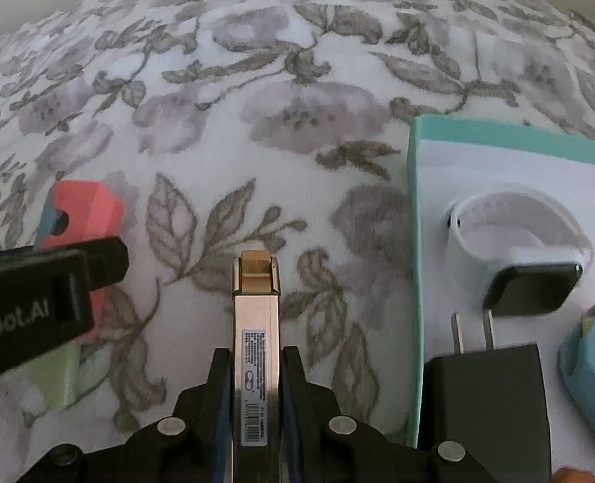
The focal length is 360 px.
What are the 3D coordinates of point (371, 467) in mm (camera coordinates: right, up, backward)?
(17, -46, -62)

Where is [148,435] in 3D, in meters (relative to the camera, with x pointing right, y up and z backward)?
(-0.032, -0.044, -0.066)

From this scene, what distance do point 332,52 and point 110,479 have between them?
0.237m

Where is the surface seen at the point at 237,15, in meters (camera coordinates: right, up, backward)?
(-0.042, 0.186, -0.246)

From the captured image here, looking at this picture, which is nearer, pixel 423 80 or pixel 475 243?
pixel 475 243

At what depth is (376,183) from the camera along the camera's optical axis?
157 mm

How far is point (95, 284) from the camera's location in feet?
0.378

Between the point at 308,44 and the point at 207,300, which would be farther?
the point at 308,44

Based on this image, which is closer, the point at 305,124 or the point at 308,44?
the point at 305,124

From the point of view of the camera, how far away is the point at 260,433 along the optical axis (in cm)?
9.7

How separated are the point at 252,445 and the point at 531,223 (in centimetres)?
13.3

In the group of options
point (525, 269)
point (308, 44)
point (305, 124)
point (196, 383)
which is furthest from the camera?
point (308, 44)

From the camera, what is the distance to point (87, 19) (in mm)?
331

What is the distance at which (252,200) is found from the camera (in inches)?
6.30

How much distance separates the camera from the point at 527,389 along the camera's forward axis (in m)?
0.083

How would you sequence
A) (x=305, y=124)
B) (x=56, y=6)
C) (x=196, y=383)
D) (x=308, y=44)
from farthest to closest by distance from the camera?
1. (x=56, y=6)
2. (x=308, y=44)
3. (x=305, y=124)
4. (x=196, y=383)

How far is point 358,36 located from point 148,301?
21.1 cm

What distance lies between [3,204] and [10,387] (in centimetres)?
13.6

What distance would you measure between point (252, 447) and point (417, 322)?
0.062m

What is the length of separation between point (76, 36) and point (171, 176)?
316 millimetres

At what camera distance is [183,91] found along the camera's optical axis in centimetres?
20.7

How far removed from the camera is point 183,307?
0.139 m

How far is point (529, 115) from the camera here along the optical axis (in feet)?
0.553
